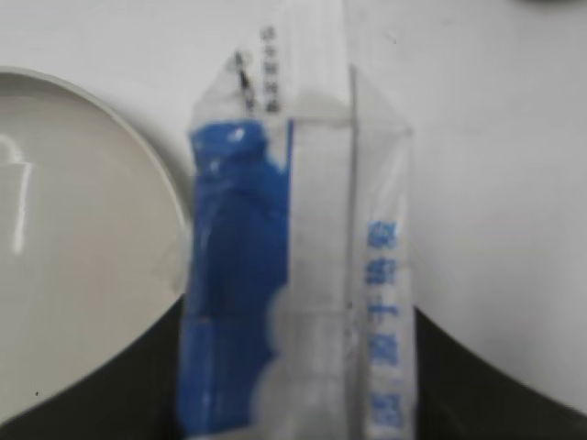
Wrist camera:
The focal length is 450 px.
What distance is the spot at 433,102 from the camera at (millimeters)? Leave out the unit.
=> 227
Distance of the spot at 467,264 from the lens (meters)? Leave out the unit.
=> 0.222
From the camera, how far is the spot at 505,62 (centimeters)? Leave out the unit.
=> 22.4
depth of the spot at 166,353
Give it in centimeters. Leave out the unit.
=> 7.8
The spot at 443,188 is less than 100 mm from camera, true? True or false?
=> false
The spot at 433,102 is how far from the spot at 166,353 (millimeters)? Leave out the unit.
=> 191
